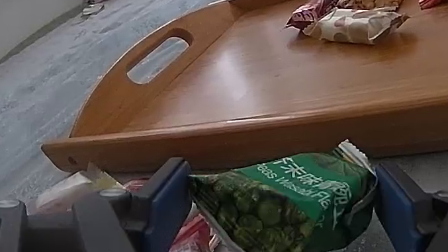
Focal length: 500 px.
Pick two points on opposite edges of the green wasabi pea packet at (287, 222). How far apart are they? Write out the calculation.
Actual size ≈ 4.2 cm
Endpoints: (221, 237), (372, 203)
Size in pixels = √((372 − 221)² + (237 − 203)²) = 155 px
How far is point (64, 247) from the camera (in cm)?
8.5
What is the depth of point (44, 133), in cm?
38.7
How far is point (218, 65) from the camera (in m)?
0.390
